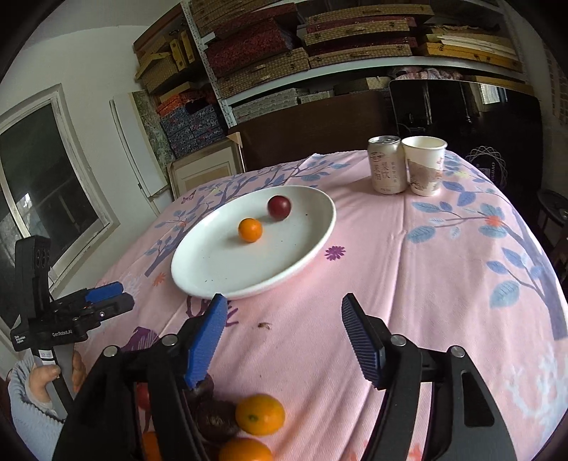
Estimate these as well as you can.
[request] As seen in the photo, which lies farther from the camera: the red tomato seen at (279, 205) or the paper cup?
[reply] the red tomato
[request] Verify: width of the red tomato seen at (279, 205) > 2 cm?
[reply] yes
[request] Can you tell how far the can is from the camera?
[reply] 29.0 cm
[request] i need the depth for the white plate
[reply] 32.6 cm
